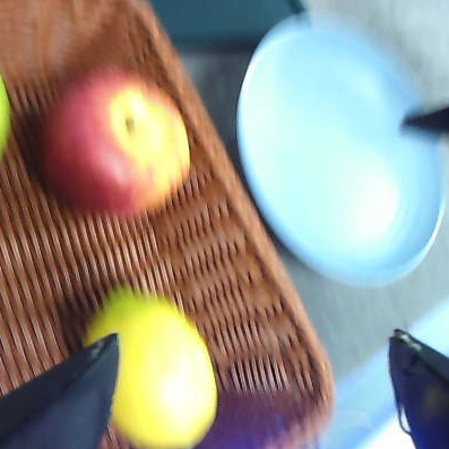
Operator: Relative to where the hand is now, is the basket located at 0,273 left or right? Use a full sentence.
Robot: Compared with the jaws, the basket located at 0,273 is off to the left.
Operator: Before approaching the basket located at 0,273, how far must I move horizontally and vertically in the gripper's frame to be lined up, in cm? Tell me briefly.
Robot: Shift 12.9 cm to the left and 3.3 cm down.
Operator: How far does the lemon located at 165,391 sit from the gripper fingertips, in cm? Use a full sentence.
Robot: From the end effector fingertips to the lemon located at 165,391 it is 11.4 cm.
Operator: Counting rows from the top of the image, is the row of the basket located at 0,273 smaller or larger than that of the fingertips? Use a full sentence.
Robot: The row number is smaller for the basket located at 0,273.
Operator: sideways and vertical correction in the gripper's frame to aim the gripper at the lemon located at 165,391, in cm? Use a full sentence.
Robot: Move the gripper 4.1 cm to the left and 7.2 cm down.
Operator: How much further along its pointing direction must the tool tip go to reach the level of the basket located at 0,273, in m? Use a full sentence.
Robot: Ignoring sideways offset, the basket located at 0,273 is ahead of the fingertips along the tool axis by 0.124 m.
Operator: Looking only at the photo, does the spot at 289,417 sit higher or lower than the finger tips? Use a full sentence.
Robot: In the photo, the spot at 289,417 appears lower than the finger tips.
